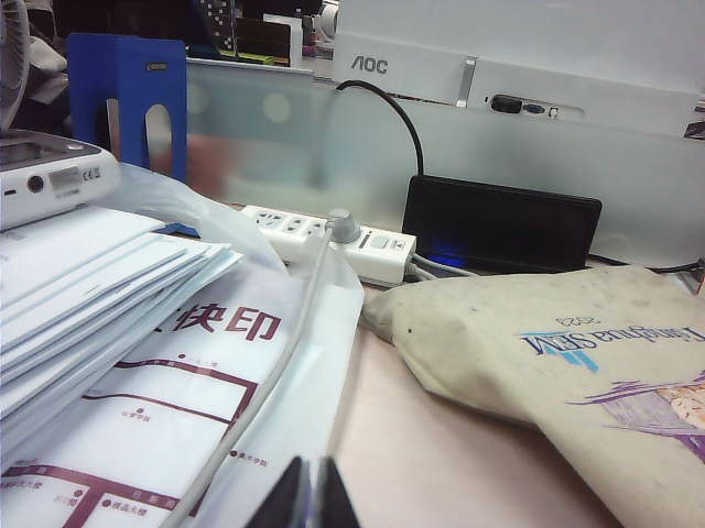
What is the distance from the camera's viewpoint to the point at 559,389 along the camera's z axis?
308 mm

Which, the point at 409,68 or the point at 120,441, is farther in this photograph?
the point at 409,68

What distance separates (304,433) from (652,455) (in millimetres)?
192

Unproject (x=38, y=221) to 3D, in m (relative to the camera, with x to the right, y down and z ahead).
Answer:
(-0.239, -0.033, 0.371)

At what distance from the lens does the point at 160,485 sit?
0.247 meters

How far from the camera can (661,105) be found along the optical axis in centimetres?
69.2

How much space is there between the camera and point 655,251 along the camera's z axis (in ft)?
2.137

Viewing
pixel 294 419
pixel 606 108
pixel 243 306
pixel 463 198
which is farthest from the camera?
pixel 606 108

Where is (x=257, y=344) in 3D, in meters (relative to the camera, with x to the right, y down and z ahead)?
(-0.074, 0.056, 0.352)

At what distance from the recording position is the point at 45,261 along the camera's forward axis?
0.322m

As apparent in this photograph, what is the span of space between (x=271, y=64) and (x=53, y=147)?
0.516 meters

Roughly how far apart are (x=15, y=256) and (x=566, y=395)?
356mm

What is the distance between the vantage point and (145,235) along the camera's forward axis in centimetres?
37.4

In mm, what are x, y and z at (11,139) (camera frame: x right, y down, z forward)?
(-282, -102, 403)

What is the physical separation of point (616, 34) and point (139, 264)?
67.6 centimetres

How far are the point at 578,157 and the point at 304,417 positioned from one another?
477 mm

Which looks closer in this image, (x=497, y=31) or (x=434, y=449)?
(x=434, y=449)

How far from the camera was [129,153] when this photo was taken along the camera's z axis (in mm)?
515

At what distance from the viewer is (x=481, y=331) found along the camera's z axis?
0.360 metres

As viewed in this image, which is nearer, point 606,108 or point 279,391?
point 279,391

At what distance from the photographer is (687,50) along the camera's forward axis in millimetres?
660

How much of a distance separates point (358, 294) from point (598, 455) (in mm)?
232

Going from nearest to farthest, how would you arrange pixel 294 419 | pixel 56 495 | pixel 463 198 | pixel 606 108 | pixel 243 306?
pixel 56 495 → pixel 294 419 → pixel 243 306 → pixel 463 198 → pixel 606 108
